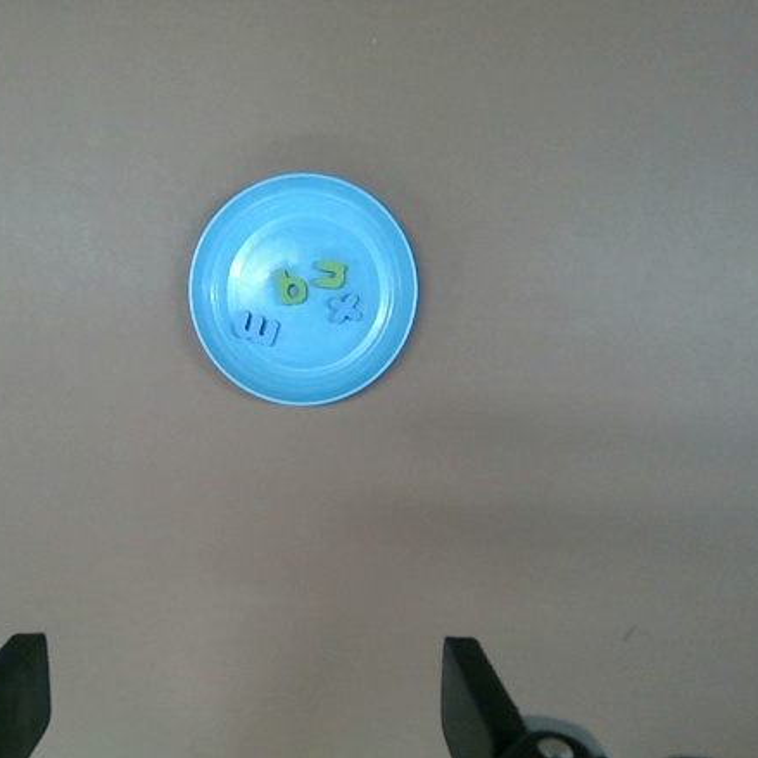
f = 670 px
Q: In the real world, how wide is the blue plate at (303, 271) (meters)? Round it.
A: 0.20 m
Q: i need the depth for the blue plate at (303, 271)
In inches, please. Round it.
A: 24 in
